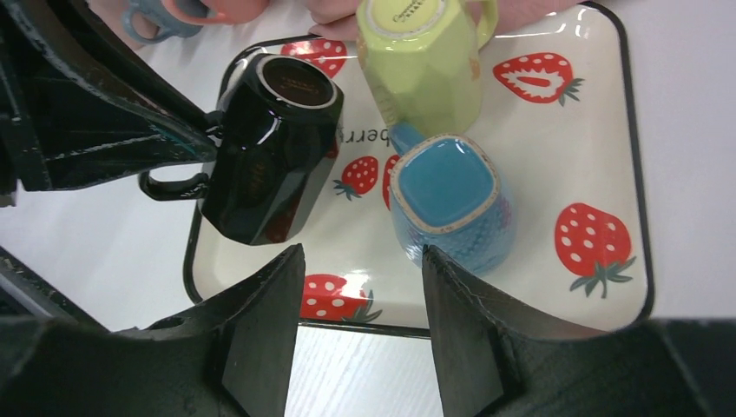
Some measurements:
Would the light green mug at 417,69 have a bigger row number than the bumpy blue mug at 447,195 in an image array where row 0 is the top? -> no
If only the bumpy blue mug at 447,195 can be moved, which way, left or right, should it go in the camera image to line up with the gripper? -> left
